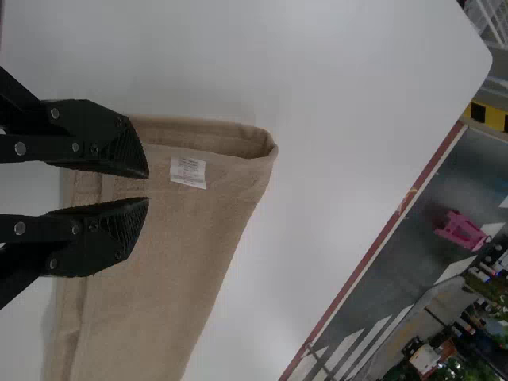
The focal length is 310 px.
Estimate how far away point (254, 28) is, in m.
0.24
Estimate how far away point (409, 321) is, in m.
6.52
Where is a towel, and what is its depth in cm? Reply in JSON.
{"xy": [183, 230], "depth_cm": 31.2}
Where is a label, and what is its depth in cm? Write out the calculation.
Position in the image: (188, 171)
Opposite edges: (169, 172), (204, 174)
Span in pixels = sqrt((204 - 169)**2 + (174 - 172)**2) = 35 px
Physical span ~ 2.9 cm
Depth = focal length * physical span / span in pixels = 310 * 2.9 / 35 = 25.7 cm
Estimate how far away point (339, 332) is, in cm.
412.5
